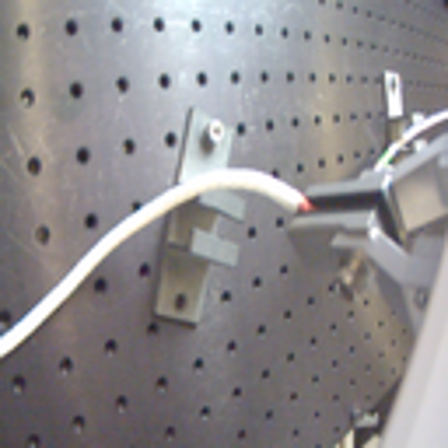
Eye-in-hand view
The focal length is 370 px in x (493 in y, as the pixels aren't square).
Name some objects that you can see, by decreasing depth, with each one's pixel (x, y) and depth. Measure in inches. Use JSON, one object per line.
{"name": "gray metal bracket", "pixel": [390, 82], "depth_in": 12.8}
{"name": "metal screw", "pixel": [211, 134], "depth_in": 7.8}
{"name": "gray metal bracket", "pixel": [190, 243], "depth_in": 6.7}

